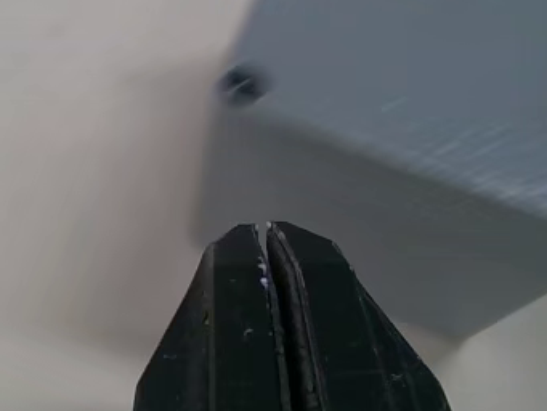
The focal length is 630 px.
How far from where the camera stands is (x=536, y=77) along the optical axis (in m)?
0.120

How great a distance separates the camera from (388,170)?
10.5 cm

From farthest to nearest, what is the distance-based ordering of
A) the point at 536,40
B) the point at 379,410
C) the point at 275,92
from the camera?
the point at 536,40 > the point at 275,92 > the point at 379,410

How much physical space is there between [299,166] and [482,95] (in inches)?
1.38

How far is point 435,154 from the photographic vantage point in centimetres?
10.6

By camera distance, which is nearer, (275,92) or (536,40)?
(275,92)

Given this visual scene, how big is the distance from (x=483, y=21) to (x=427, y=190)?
0.040 meters

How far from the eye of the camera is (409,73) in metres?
0.114

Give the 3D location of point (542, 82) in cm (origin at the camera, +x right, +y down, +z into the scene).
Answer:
(4.9, -2.2, 12.0)

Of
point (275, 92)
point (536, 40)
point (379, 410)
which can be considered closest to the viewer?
point (379, 410)

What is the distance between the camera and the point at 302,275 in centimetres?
7.5

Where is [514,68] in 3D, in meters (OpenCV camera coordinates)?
(0.044, -0.025, 0.120)

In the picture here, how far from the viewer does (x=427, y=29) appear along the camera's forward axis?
0.120m

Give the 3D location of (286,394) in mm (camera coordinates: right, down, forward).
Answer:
(1, 18, 63)

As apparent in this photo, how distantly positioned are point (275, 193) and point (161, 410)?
2.47 inches

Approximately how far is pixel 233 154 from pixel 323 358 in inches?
2.17

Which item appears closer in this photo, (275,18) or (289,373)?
(289,373)

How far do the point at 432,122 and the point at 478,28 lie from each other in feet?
0.088

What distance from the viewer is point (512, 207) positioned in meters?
0.106

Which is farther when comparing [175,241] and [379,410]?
[175,241]

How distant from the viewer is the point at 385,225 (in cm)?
11.8

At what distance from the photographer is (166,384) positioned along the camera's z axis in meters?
0.064

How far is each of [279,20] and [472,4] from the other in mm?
40
